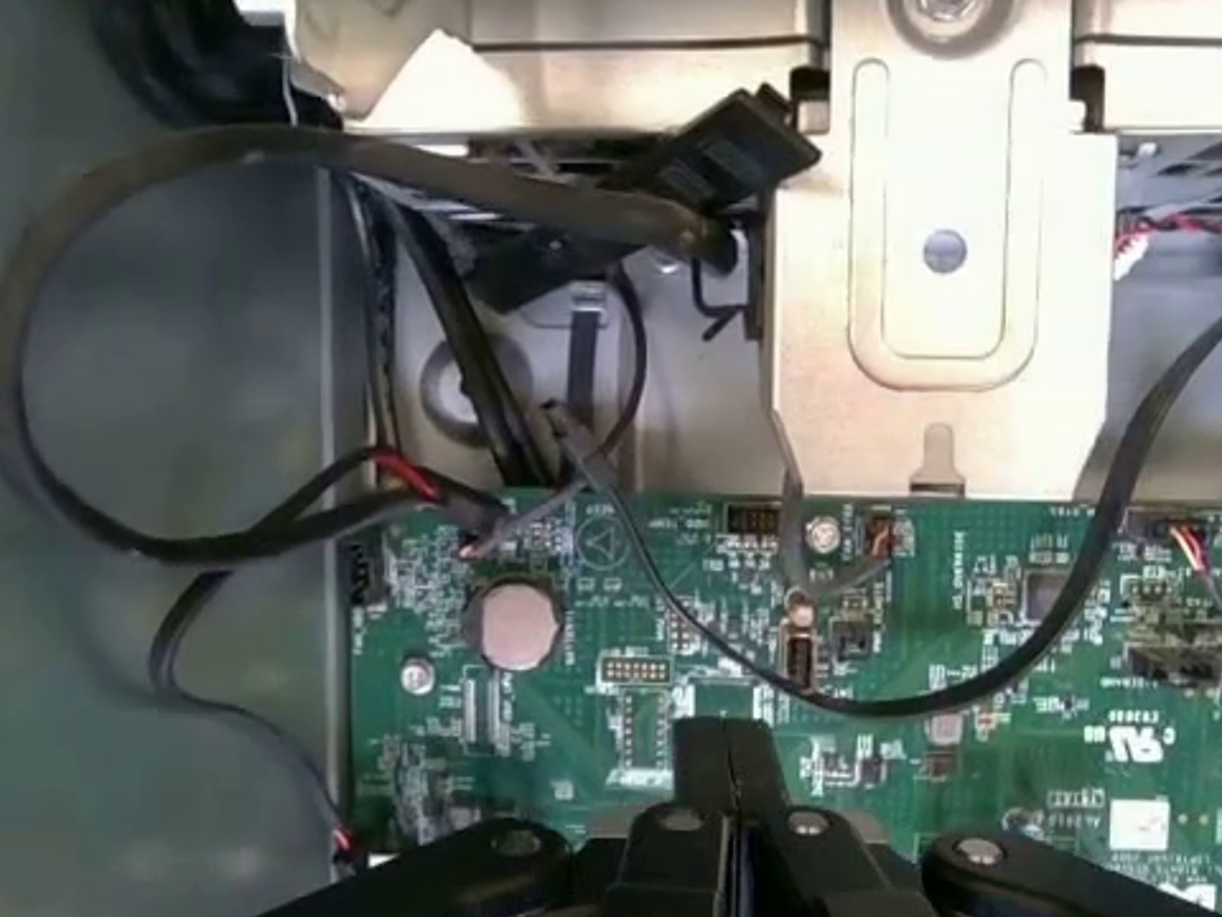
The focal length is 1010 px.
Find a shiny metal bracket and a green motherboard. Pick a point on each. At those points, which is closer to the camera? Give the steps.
Shiny metal bracket: pixel (938, 329), depth ≈ 14.5 cm
Green motherboard: pixel (1174, 755), depth ≈ 23.0 cm
Depths: 14.5 < 23.0
Answer: shiny metal bracket
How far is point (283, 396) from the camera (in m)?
0.210
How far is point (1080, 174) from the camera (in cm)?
14.2
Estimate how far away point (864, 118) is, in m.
0.143
